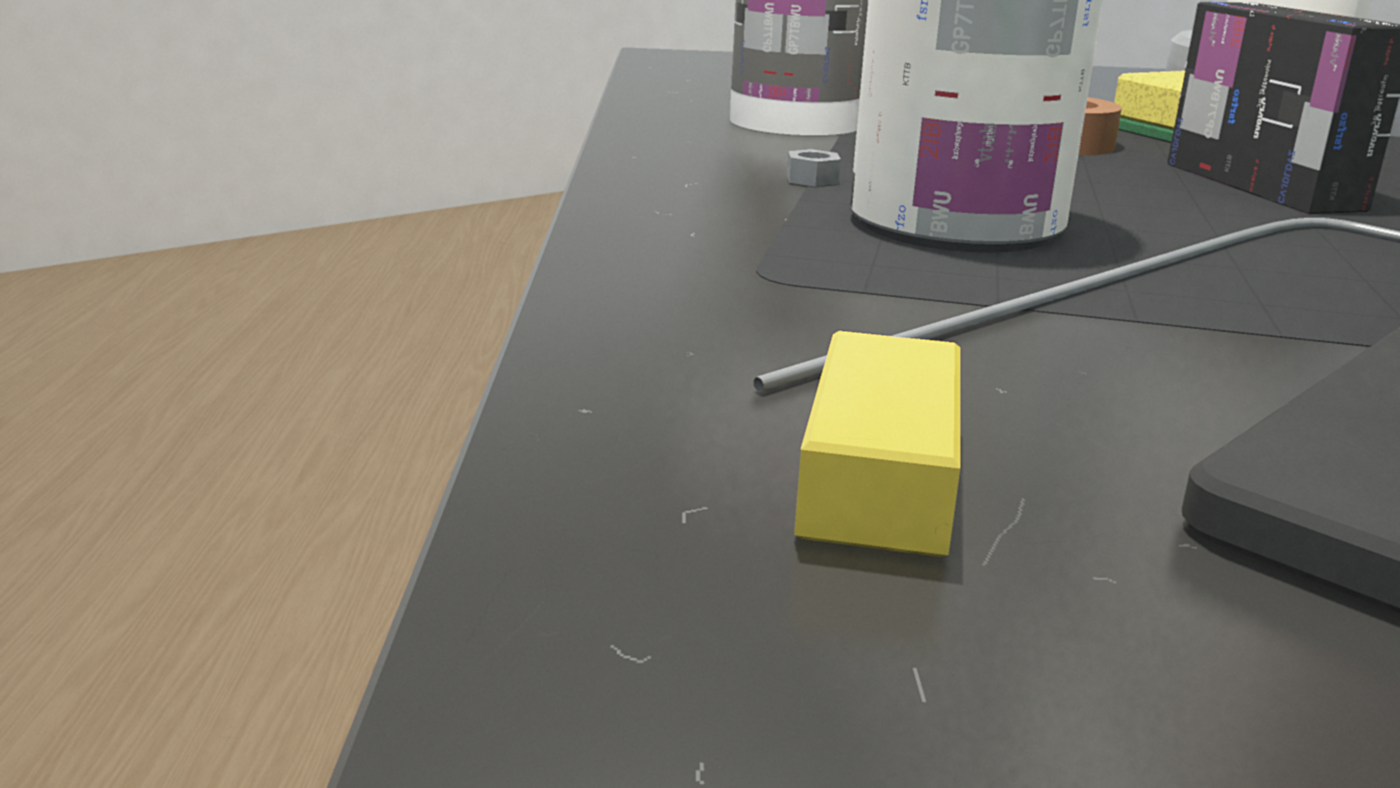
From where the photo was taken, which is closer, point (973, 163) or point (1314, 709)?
point (1314, 709)

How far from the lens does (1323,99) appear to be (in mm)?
449

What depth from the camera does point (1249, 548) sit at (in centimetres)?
21.6

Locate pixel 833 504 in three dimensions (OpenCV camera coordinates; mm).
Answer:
(23, 19, 213)

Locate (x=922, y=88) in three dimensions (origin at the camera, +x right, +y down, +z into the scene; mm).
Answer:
(69, -95, 377)

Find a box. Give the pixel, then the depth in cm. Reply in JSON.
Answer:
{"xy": [1288, 104], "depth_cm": 46.6}

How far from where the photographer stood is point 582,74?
12.577 ft

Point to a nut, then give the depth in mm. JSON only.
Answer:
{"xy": [813, 168], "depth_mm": 467}

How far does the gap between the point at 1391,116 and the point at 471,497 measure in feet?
1.30

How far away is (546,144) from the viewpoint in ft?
12.57

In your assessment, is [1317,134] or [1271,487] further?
[1317,134]

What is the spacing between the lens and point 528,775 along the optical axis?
158mm

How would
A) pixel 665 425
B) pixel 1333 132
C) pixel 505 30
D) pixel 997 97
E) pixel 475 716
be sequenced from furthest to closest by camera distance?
pixel 505 30, pixel 1333 132, pixel 997 97, pixel 665 425, pixel 475 716

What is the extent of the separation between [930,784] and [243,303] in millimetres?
2877

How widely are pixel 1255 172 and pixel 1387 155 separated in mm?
142

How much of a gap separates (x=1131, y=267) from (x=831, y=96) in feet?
0.74

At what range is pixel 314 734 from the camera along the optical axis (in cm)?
143.1

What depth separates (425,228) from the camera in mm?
3457

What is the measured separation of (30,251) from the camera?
117.05 inches
